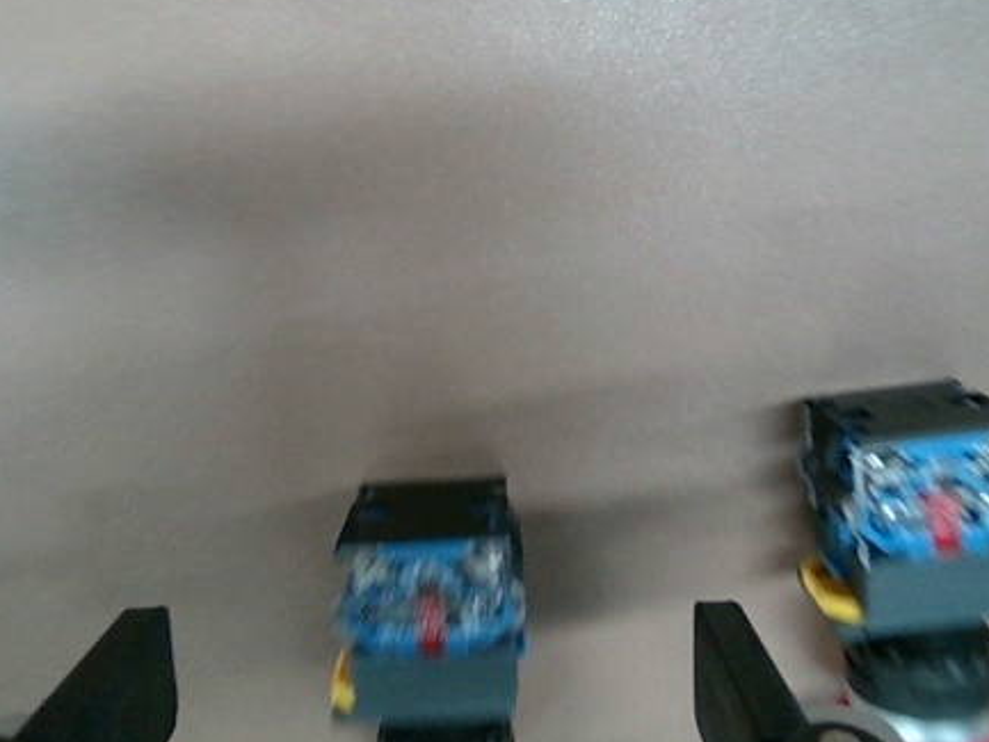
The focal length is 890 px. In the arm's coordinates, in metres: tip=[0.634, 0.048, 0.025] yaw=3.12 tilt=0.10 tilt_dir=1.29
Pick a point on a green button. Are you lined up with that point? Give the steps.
Green button: at (435, 658)
Going straight down, the gripper lands at: (433, 619)
Error right in the image ≈ 0.000 m
Error up in the image ≈ -0.007 m
Image right, in the arm's axes = (cos(yaw), sin(yaw)) = (cos(3.12), sin(3.12)) = (-1.000, 0.022)
Image up, in the arm's axes = (-sin(yaw), cos(yaw)) = (-0.022, -1.000)
Move = error right × image right + error up × image up = 0.000 × (-1.000, 0.022) + (-0.007) × (-0.022, -1.000) = (0.000, 0.007) m
Target = tip + move = (0.634, 0.048) + (0.000, 0.007) = (0.634, 0.055) m
Length of the move = √(0.000² + 0.007²) = 0.007 m
Lined up (within 0.02 m)? 0.007 < 0.02, so yes
